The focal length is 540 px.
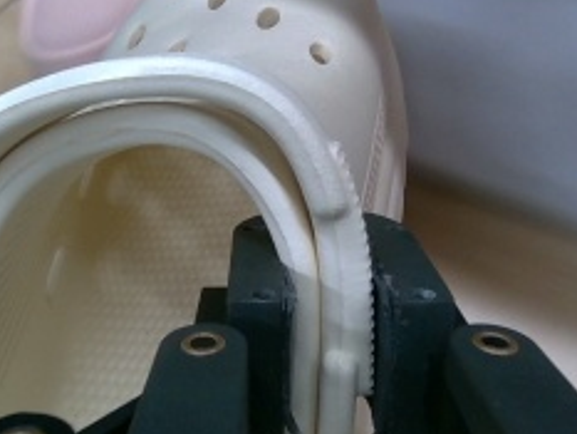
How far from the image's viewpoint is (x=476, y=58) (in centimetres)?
23.0

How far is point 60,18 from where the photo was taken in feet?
0.91

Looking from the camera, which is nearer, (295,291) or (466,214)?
(295,291)

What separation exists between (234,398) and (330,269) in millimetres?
30

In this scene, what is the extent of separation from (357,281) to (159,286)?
99mm

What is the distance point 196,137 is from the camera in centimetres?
8.8

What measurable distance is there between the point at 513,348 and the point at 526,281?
0.423 ft

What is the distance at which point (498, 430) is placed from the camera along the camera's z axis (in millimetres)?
57

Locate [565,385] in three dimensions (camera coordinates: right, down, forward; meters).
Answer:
(0.033, 0.020, 0.064)

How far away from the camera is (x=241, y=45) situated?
0.14 metres

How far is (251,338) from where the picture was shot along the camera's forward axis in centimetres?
7.9

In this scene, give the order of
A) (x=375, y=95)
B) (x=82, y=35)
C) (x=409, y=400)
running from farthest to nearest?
(x=82, y=35), (x=375, y=95), (x=409, y=400)

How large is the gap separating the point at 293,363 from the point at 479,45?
7.63 inches

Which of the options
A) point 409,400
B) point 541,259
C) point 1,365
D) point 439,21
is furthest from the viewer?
point 439,21

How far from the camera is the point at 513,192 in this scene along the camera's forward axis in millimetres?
198

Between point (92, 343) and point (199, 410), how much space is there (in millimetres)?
114

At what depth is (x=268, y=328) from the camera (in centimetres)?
7.9

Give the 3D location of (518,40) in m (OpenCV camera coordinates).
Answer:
(0.096, -0.074, 0.229)

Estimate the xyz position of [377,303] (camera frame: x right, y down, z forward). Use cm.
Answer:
(1.4, 1.3, 8.4)

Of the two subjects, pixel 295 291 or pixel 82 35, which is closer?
pixel 295 291

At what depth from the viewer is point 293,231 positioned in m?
0.09

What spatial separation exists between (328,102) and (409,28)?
140 mm

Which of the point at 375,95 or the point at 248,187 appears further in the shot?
the point at 375,95
